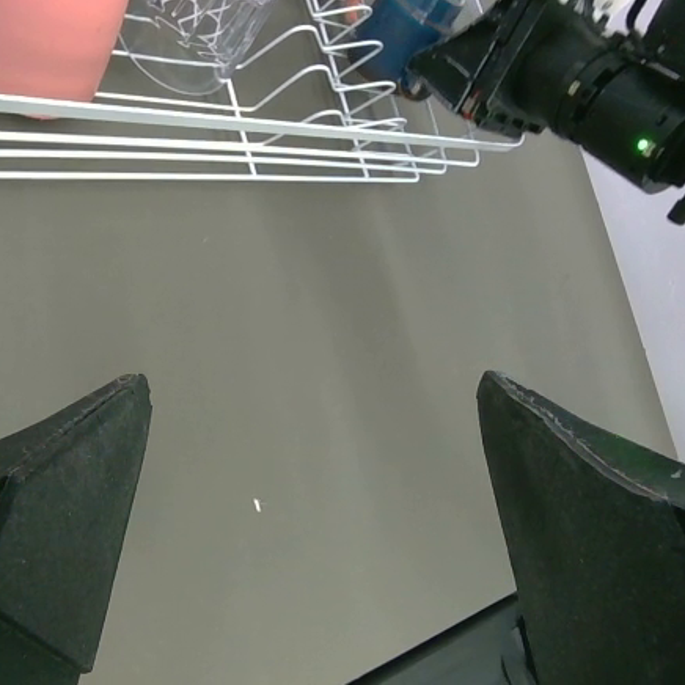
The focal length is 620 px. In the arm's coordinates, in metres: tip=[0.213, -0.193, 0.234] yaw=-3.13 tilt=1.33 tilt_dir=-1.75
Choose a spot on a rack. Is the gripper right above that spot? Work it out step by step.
Rack: at (326, 150)
Spot straight below the gripper: (63, 479)
Offset right in the picture ≈ 0.159 m
Offset up in the picture ≈ 0.266 m
Picture right, in the arm's axes = (cos(yaw), sin(yaw)) = (cos(-3.13), sin(-3.13)) = (-1.000, -0.012)
Picture up, in the arm's axes = (-sin(yaw), cos(yaw)) = (0.012, -1.000)
Move = offset right × picture right + offset up × picture up = 0.159 × (-1.000, -0.012) + 0.266 × (0.012, -1.000) = (-0.156, -0.268) m
New position = tip + move = (0.213, -0.193) + (-0.156, -0.268) = (0.057, -0.461) m
Length of the move = √((-0.156)² + (-0.268)²) = 0.310 m
Lined up (within 0.02 m)? 0.310 ≥ 0.02, so no
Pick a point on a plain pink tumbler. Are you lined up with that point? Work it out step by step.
Plain pink tumbler: at (43, 0)
Spot straight below the gripper: (63, 479)
Offset right in the picture ≈ -0.068 m
Offset up in the picture ≈ 0.183 m
Picture right, in the arm's axes = (cos(yaw), sin(yaw)) = (cos(-3.13), sin(-3.13)) = (-1.000, -0.012)
Picture up, in the arm's axes = (-sin(yaw), cos(yaw)) = (0.012, -1.000)
Move = offset right × picture right + offset up × picture up = -0.068 × (-1.000, -0.012) + 0.183 × (0.012, -1.000) = (0.070, -0.182) m
New position = tip + move = (0.213, -0.193) + (0.070, -0.182) = (0.283, -0.375) m
Length of the move = √(0.070² + (-0.182)²) = 0.195 m
Lined up (within 0.02 m)? 0.195 ≥ 0.02, so no
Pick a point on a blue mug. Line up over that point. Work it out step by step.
Blue mug: at (417, 8)
Spot straight below the gripper: (63, 479)
Offset right in the picture ≈ 0.165 m
Offset up in the picture ≈ 0.330 m
Picture right, in the arm's axes = (cos(yaw), sin(yaw)) = (cos(-3.13), sin(-3.13)) = (-1.000, -0.012)
Picture up, in the arm's axes = (-sin(yaw), cos(yaw)) = (0.012, -1.000)
Move = offset right × picture right + offset up × picture up = 0.165 × (-1.000, -0.012) + 0.330 × (0.012, -1.000) = (-0.161, -0.332) m
New position = tip + move = (0.213, -0.193) + (-0.161, -0.332) = (0.052, -0.525) m
Length of the move = √((-0.161)² + (-0.332)²) = 0.369 m
Lined up before the move (within 0.02 m)? 0.369 ≥ 0.02, so no
